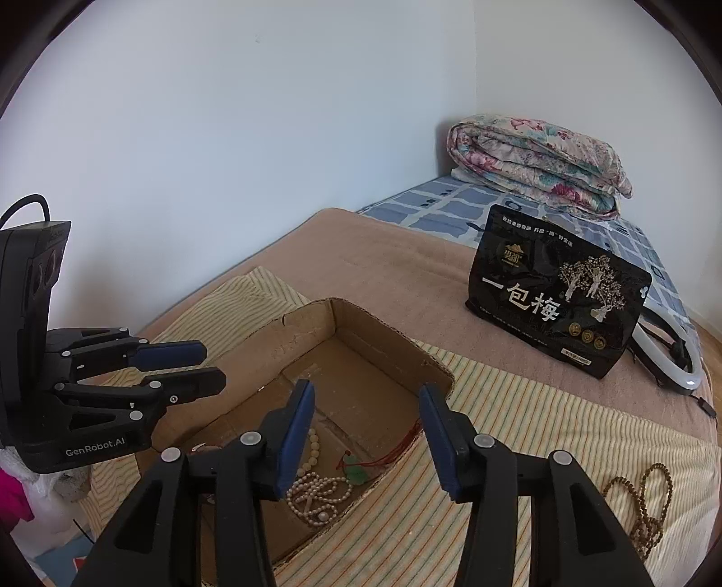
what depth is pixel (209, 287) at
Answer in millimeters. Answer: about 434 millimeters
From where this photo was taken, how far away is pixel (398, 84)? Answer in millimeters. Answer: about 609 millimeters
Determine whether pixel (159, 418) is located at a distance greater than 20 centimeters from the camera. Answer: nope
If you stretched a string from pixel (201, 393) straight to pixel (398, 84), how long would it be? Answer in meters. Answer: about 0.883 meters
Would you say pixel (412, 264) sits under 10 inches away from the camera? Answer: nope
